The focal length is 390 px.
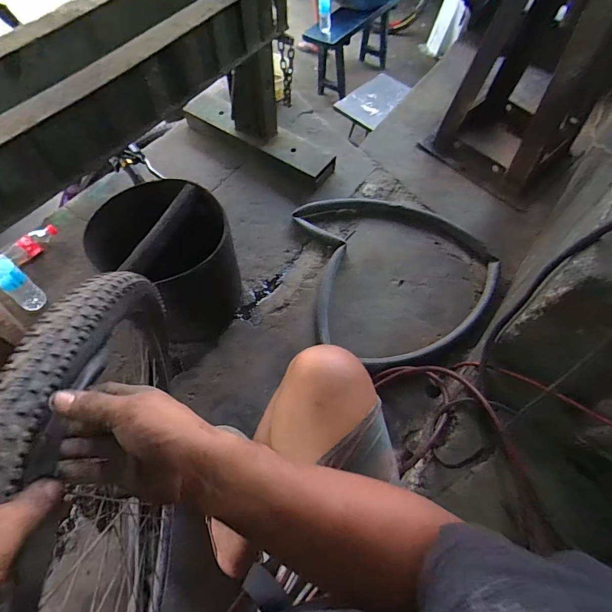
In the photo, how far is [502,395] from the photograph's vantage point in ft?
2.467

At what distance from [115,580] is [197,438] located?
78.1cm

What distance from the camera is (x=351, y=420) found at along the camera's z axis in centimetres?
48.3

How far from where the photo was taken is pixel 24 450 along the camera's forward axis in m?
0.306

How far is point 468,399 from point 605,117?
1.159 metres

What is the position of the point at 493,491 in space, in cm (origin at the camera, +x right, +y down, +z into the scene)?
(31.1, 30.8, 64.2)

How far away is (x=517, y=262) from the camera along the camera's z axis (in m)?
1.139

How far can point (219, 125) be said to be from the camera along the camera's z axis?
4.421ft

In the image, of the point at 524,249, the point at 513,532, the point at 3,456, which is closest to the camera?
the point at 3,456

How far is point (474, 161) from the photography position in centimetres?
128.8

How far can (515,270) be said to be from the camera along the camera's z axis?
1.136 meters

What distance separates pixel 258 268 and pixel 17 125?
629 mm

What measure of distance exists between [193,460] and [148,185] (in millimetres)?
789

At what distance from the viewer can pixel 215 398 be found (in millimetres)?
975

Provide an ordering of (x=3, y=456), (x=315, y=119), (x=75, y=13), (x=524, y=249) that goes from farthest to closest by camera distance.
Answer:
(x=315, y=119), (x=524, y=249), (x=75, y=13), (x=3, y=456)

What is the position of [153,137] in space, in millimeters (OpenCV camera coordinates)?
(-552, -609, 1396)

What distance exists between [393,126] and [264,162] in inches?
21.52

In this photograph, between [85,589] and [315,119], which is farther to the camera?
[315,119]

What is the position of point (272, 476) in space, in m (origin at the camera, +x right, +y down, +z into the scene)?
(-0.029, 0.146, 0.332)

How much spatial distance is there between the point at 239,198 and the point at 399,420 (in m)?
0.828

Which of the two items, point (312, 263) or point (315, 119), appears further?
point (315, 119)

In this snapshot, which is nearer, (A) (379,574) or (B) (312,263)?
(A) (379,574)

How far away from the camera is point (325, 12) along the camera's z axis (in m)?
2.279
